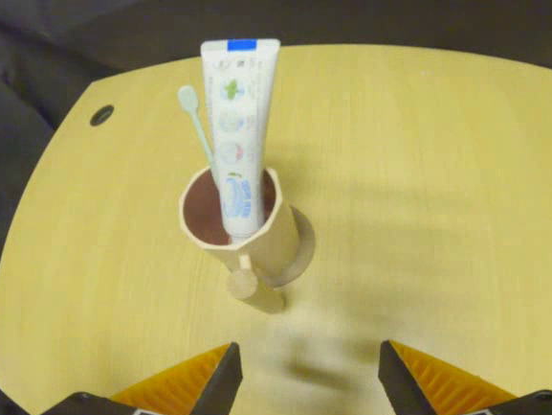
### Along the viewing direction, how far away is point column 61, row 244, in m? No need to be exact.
0.38 m

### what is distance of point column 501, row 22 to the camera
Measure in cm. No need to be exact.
29 cm

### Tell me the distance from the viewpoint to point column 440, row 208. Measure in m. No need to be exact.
0.29 m

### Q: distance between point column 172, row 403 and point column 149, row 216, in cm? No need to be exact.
32 cm

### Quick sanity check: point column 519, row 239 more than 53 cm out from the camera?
No

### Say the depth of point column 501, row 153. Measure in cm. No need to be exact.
30 cm

